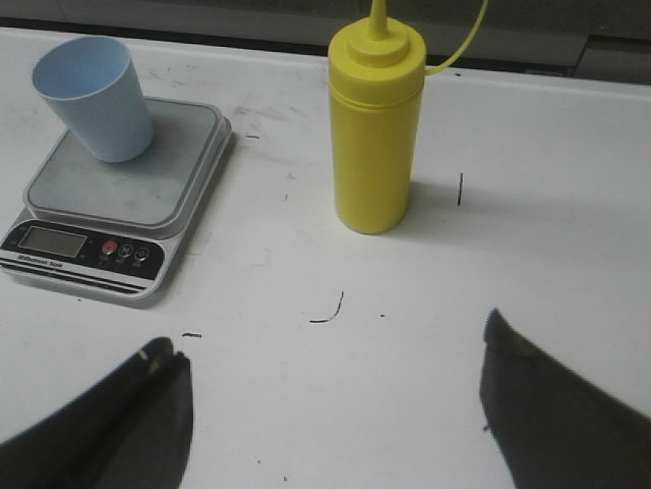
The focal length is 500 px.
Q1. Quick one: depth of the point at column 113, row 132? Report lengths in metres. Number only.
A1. 0.405

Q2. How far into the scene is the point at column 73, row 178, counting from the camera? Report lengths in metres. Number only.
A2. 0.436

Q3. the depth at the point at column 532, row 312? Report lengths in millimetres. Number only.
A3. 387

